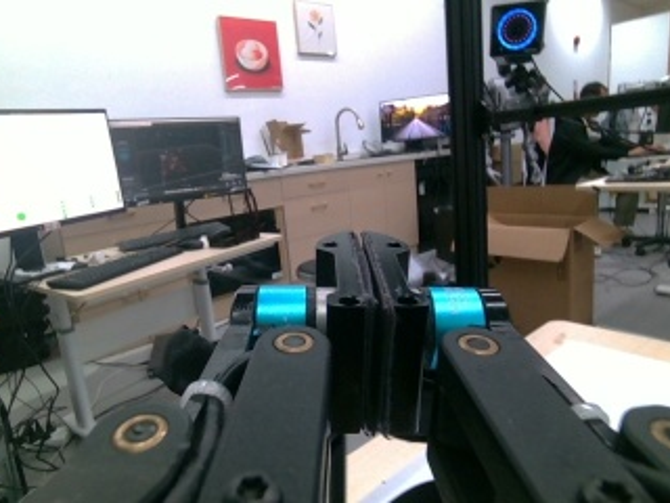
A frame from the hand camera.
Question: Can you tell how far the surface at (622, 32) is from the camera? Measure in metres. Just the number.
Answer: 5.04

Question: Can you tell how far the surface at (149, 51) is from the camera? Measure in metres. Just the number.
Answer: 2.73

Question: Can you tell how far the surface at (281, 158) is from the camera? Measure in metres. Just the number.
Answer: 3.23

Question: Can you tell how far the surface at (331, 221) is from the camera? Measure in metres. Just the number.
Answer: 3.17

